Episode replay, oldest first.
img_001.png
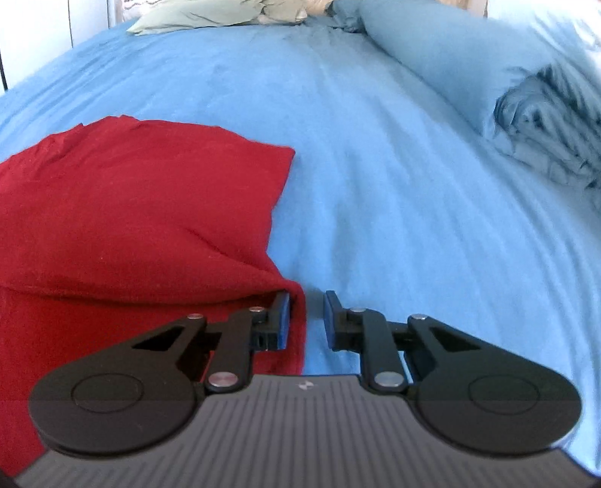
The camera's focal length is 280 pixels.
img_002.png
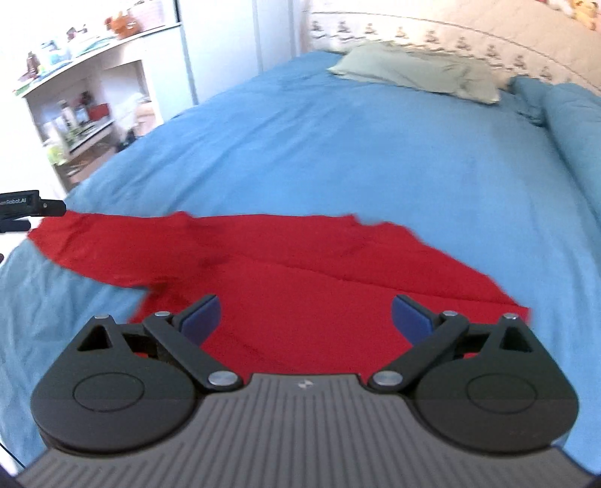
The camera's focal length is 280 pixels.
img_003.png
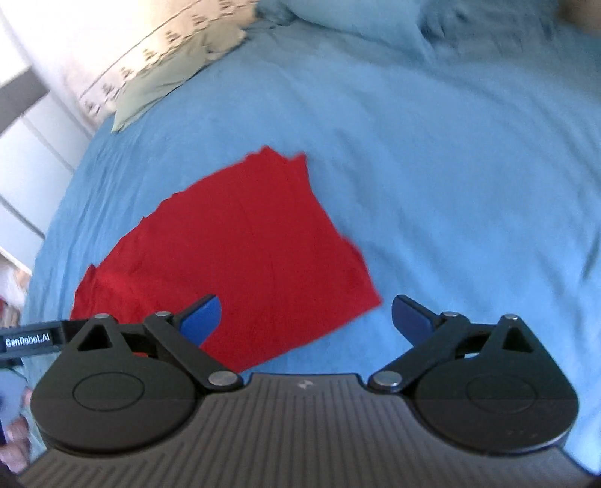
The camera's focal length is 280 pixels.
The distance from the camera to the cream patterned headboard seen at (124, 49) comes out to 89.5 centimeters.
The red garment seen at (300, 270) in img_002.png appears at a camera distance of 34.2 centimeters.
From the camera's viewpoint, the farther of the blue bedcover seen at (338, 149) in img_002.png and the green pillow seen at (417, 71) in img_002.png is the green pillow.
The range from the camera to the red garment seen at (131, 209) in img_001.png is 15.7 centimeters.
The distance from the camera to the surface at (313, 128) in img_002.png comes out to 63.5 centimeters.
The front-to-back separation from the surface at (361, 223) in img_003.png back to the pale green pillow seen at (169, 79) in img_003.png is 58.4 centimeters.
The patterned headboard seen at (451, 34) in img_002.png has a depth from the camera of 89.5 centimeters.
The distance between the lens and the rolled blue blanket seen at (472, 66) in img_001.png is 30.0 centimeters.
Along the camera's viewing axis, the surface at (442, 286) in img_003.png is 18.5 centimeters out.
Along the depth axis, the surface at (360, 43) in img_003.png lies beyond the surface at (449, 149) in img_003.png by 21.8 centimeters.
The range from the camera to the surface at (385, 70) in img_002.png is 87.8 centimeters.
